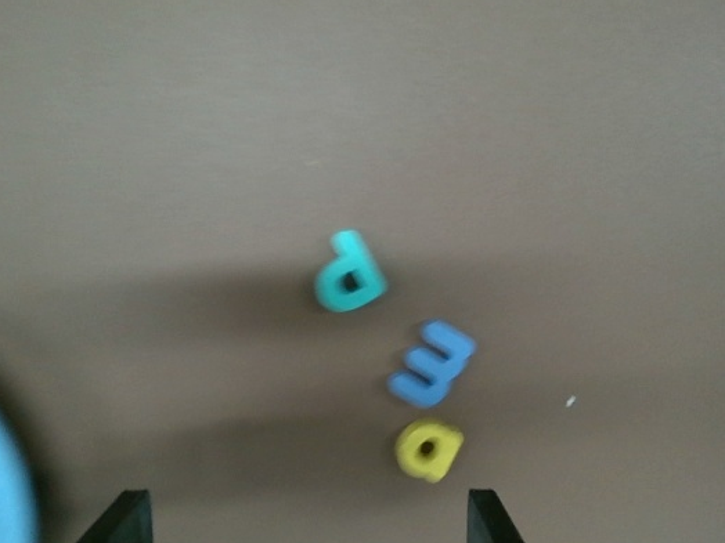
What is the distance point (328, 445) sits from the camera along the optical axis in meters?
0.243

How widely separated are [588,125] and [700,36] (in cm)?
6.3

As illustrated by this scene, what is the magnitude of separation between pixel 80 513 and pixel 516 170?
0.247m

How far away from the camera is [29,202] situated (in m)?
0.212

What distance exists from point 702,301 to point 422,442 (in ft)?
0.499

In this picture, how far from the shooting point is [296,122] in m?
0.224

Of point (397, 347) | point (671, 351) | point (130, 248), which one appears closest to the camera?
point (130, 248)

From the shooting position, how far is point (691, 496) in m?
0.276

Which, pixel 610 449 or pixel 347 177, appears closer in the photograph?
pixel 347 177

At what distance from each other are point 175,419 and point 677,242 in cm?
24.6

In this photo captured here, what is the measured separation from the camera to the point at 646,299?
0.258 m

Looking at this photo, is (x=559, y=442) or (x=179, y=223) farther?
(x=559, y=442)

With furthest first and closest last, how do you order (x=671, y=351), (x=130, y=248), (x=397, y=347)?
1. (x=671, y=351)
2. (x=397, y=347)
3. (x=130, y=248)

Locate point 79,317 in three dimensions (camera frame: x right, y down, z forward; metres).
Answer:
(-0.119, 0.019, 0.219)

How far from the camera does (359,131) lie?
0.749 ft

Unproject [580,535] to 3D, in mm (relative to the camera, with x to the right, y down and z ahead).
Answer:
(111, 135, 269)

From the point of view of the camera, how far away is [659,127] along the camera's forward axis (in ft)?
0.816

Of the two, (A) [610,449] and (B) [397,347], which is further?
(A) [610,449]

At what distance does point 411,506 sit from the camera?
0.253m

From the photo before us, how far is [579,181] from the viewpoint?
0.807 ft

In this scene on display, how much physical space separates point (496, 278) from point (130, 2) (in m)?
0.189

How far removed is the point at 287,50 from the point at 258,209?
0.065 metres

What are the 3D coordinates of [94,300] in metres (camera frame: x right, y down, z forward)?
(-0.112, 0.012, 0.220)
